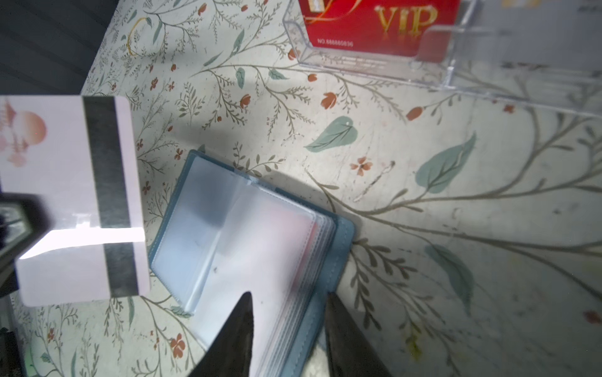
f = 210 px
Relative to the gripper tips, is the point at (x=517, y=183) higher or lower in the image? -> In the image, the point at (x=517, y=183) appears higher than the gripper tips.
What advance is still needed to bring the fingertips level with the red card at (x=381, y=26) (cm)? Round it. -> It's 8 cm.
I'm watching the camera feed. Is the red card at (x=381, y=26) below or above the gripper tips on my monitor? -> In the image, the red card at (x=381, y=26) is above the gripper tips.
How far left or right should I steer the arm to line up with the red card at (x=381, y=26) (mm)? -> Approximately 51 mm to the right.
